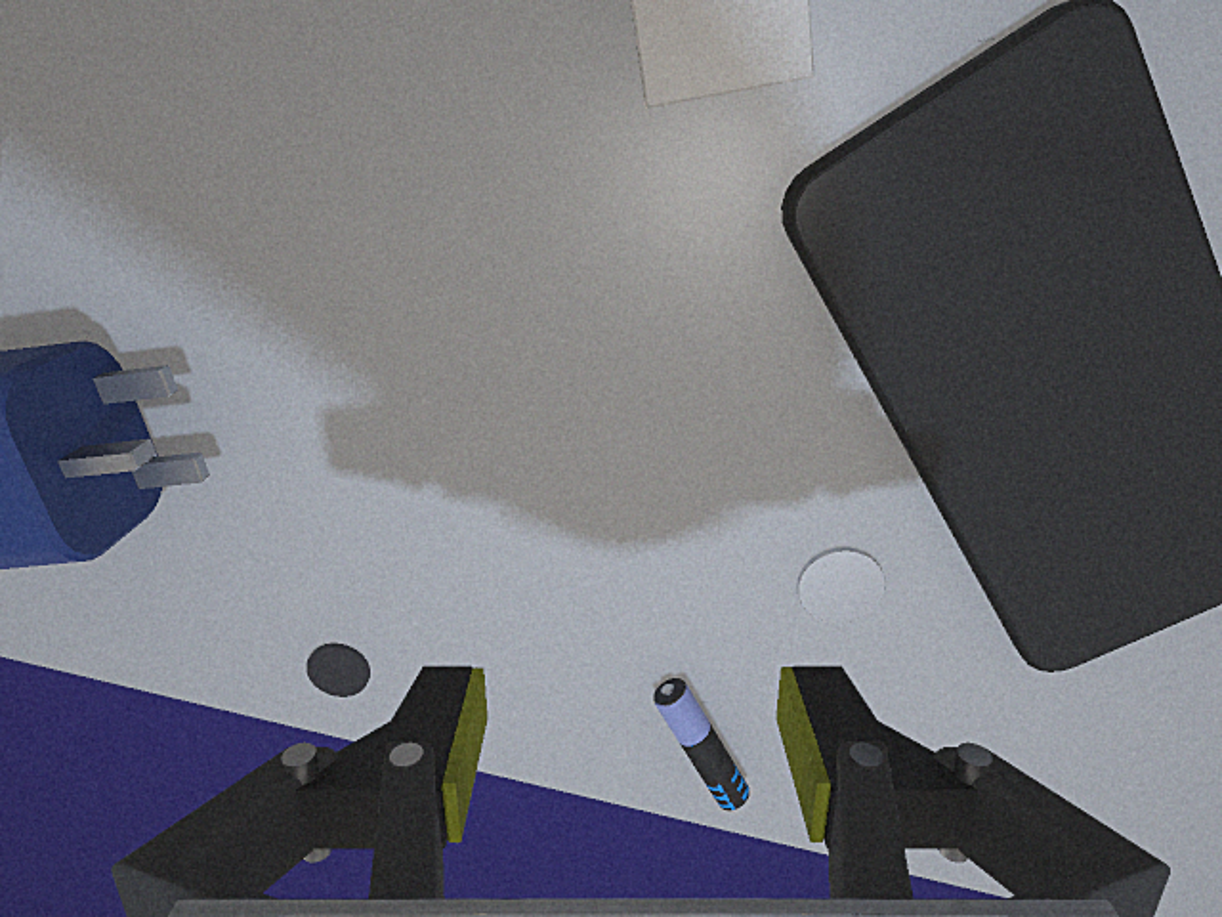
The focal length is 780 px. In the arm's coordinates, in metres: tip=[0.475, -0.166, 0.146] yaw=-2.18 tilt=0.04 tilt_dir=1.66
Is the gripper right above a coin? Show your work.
Coin: pixel (841, 585)
Where the gripper would land: (635, 502)
Offset right in the picture ~ 0.053 m
Offset up in the picture ~ -0.022 m
Picture right, in the arm's axes = (cos(yaw), sin(yaw)) = (cos(-2.18), sin(-2.18)) = (-0.572, -0.820)
Picture up, in the arm's axes = (-sin(yaw), cos(yaw)) = (0.820, -0.572)
Move = offset right * picture right + offset up * picture up = 0.053 * (-0.572, -0.820) + (-0.022) * (0.820, -0.572) = (-0.048, -0.031) m
Goal = tip + move = (0.475, -0.166) + (-0.048, -0.031) = (0.427, -0.197) m
Length of the move = sqrt((-0.048)**2 + (-0.031)**2) = 0.057 m
Lined up (within 0.02 m)? 0.057 >= 0.02, so no
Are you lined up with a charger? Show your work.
Charger: pixel (63, 449)
Where the gripper would land: (635, 502)
Offset right in the picture ~ -0.123 m
Offset up in the picture ~ 0.025 m
Picture right, in the arm's axes = (cos(yaw), sin(yaw)) = (cos(-2.18), sin(-2.18)) = (-0.572, -0.820)
Picture up, in the arm's axes = (-sin(yaw), cos(yaw)) = (0.820, -0.572)
Move = offset right * picture right + offset up * picture up = -0.123 * (-0.572, -0.820) + 0.025 * (0.820, -0.572) = (0.091, 0.087) m
Goal = tip + move = (0.475, -0.166) + (0.091, 0.087) = (0.566, -0.079) m
Length of the move = sqrt(0.091**2 + 0.087**2) = 0.126 m
Lined up (within 0.02 m)? 0.126 >= 0.02, so no
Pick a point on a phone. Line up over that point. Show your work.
Phone: pixel (1039, 327)
Where the gripper would land: (635, 502)
Offset right in the picture ~ 0.087 m
Offset up in the picture ~ 0.048 m
Picture right, in the arm's axes = (cos(yaw), sin(yaw)) = (cos(-2.18), sin(-2.18)) = (-0.572, -0.820)
Picture up, in the arm's axes = (-sin(yaw), cos(yaw)) = (0.820, -0.572)
Move = offset right * picture right + offset up * picture up = 0.087 * (-0.572, -0.820) + 0.048 * (0.820, -0.572) = (-0.010, -0.099) m
Goal = tip + move = (0.475, -0.166) + (-0.010, -0.099) = (0.465, -0.265) m
Length of the move = sqrt((-0.010)**2 + (-0.099)**2) = 0.100 m
Lined up to begin with (within 0.02 m)? 0.100 >= 0.02, so no
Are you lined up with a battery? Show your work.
Battery: pixel (701, 744)
Where the gripper would land: (635, 502)
Offset right in the picture ~ 0.018 m
Offset up in the picture ~ -0.070 m
Picture right, in the arm's axes = (cos(yaw), sin(yaw)) = (cos(-2.18), sin(-2.18)) = (-0.572, -0.820)
Picture up, in the arm's axes = (-sin(yaw), cos(yaw)) = (0.820, -0.572)
Move = offset right * picture right + offset up * picture up = 0.018 * (-0.572, -0.820) + (-0.070) * (0.820, -0.572) = (-0.068, 0.025) m
Goal = tip + move = (0.475, -0.166) + (-0.068, 0.025) = (0.407, -0.141) m
Length of the move = sqrt((-0.068)**2 + 0.025**2) = 0.072 m
Lined up (within 0.02 m)? 0.072 >= 0.02, so no
